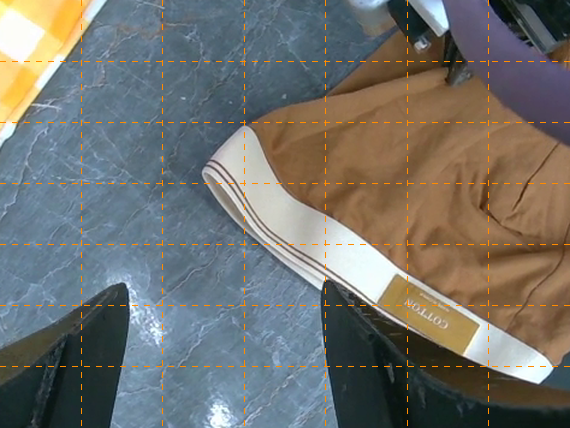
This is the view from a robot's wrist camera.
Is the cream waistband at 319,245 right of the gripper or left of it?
right
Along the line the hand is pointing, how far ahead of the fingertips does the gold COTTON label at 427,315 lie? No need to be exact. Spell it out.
sixty-four millimetres
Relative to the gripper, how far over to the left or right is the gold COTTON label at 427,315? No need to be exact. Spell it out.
right one hundred twenty-four millimetres
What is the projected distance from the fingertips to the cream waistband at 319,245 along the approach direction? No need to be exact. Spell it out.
ninety-five millimetres
